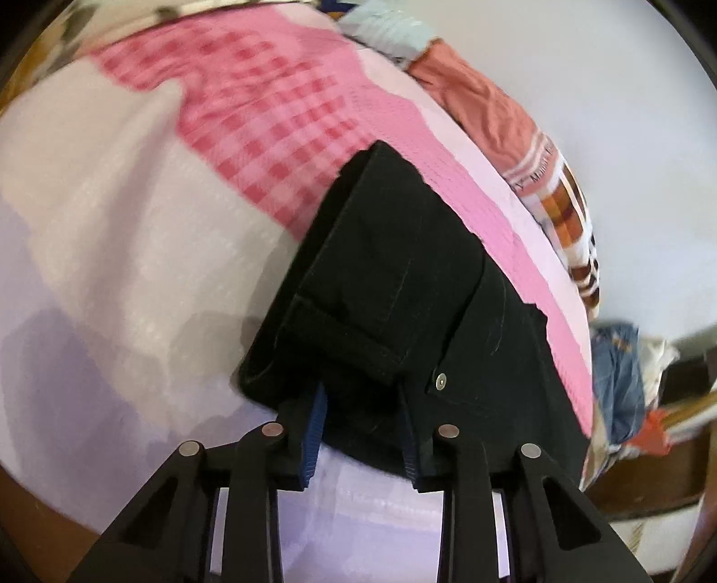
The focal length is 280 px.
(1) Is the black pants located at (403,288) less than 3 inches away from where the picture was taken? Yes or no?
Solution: no
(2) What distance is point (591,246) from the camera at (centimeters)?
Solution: 57.5
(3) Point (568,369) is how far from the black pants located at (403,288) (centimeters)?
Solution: 52.1
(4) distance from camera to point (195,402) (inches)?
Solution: 4.0
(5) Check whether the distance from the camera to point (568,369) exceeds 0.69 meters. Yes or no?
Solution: no
